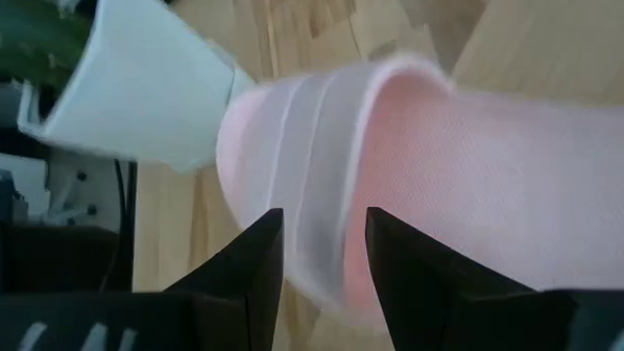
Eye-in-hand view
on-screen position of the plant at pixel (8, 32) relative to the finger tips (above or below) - Above.
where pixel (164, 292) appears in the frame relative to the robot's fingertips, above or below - Below.
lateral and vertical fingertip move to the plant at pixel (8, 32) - Left 7.2 inches / up 2.3 inches.
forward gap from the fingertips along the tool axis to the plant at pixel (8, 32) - 4.7 inches.
